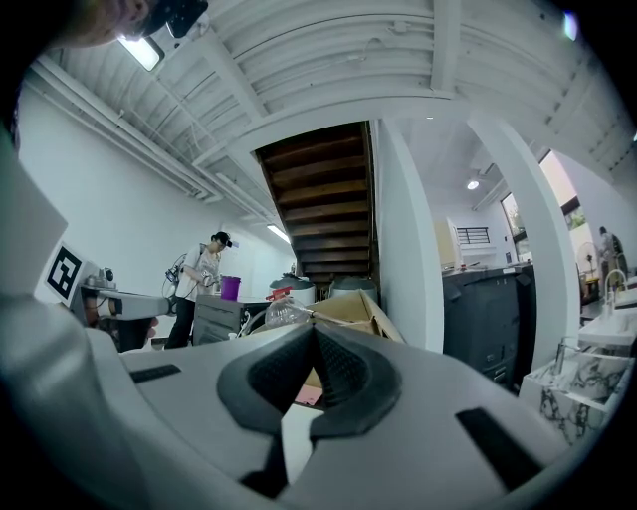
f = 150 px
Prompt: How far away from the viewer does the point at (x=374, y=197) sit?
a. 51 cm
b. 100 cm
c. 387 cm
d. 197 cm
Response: d. 197 cm

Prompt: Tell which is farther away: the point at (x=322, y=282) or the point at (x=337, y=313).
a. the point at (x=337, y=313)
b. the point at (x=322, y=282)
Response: b. the point at (x=322, y=282)

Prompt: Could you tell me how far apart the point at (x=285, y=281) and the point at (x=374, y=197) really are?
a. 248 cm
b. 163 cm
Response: b. 163 cm

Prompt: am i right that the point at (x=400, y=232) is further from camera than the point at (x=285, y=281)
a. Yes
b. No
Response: b. No

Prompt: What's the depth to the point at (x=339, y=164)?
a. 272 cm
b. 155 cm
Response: b. 155 cm

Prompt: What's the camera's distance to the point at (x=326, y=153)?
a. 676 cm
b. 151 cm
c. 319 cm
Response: b. 151 cm

